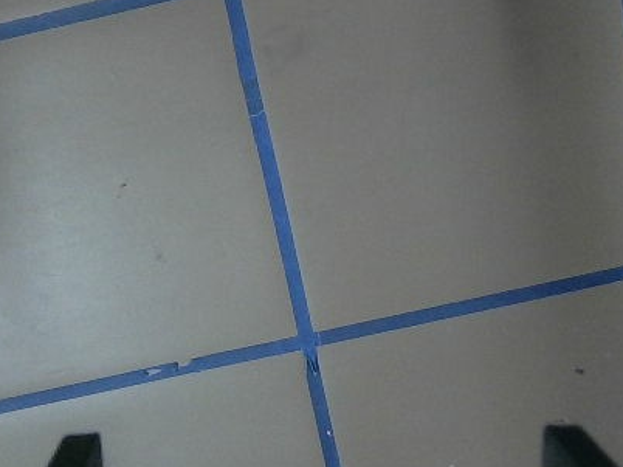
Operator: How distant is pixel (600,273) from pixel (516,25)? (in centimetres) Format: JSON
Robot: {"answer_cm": 17.4}
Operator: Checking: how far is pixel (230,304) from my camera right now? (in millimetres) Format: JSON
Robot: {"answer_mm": 479}
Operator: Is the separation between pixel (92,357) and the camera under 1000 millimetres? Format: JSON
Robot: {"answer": true}
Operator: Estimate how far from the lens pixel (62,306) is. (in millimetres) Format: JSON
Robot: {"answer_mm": 472}
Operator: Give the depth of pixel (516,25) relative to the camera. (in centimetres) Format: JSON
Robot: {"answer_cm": 44.3}
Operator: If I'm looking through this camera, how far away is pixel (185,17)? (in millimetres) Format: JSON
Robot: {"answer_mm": 428}
